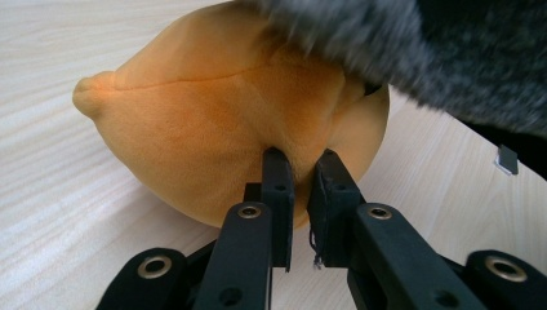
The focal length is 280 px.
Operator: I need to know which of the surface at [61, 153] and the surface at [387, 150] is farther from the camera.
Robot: surface at [387, 150]
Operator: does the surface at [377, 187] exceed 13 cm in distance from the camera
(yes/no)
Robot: Yes
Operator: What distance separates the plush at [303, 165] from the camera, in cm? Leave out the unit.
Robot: 9.6
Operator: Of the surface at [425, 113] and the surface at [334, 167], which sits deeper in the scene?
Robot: surface at [425, 113]
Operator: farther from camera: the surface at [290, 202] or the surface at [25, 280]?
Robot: surface at [25, 280]
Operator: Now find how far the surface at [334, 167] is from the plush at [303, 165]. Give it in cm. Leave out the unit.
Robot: 1.1
